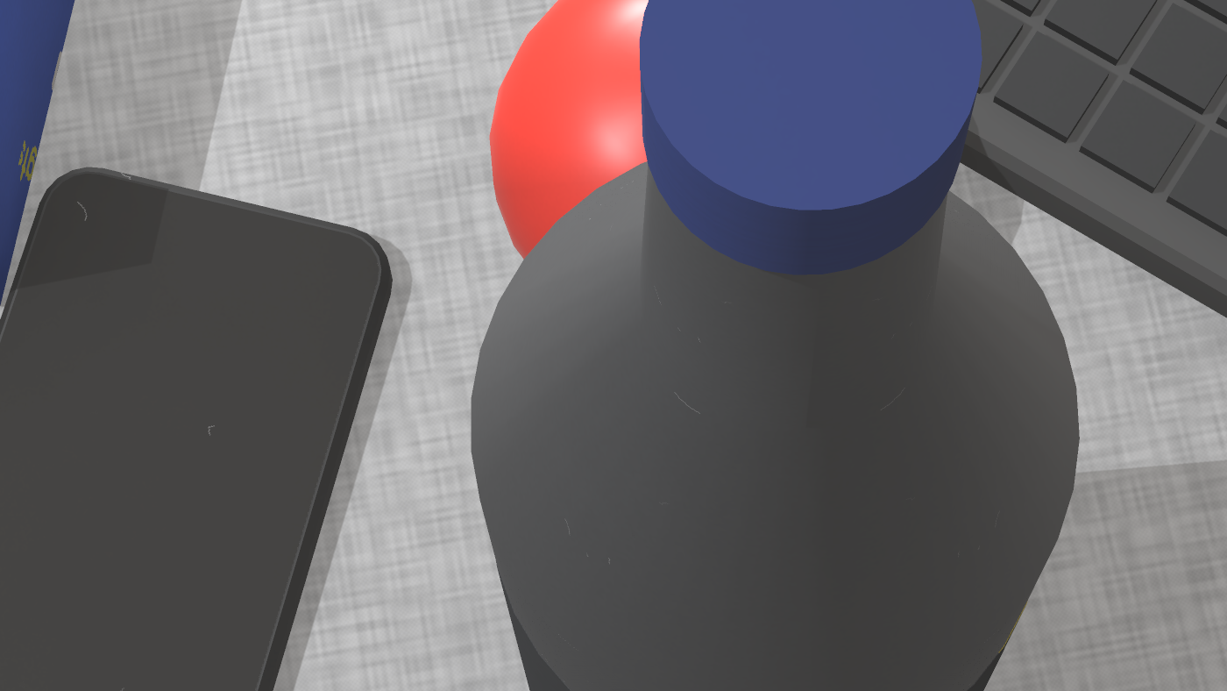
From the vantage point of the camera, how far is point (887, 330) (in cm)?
29.4

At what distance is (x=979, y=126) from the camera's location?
0.563m

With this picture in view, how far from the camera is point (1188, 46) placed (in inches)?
22.19

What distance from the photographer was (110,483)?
0.551 m

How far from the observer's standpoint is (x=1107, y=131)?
55.9 centimetres

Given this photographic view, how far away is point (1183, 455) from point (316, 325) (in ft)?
0.545

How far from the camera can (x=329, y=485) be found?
0.553 metres

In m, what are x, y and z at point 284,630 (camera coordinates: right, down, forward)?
(-0.061, 0.053, 0.543)

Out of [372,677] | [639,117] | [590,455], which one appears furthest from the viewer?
[372,677]

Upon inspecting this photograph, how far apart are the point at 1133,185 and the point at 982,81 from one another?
0.114 ft

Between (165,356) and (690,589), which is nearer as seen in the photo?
(690,589)

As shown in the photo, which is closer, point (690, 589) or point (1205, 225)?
point (690, 589)

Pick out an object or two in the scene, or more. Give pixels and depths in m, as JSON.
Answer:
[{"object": "bottle", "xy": [777, 376], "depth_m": 0.298}]

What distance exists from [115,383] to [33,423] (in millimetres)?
17

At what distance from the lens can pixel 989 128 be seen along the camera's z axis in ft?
1.846

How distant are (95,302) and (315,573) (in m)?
0.067

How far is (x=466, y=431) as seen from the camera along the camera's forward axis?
22.10 inches

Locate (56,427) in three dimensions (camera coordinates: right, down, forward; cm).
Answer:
(-10.5, 1.5, 55.5)
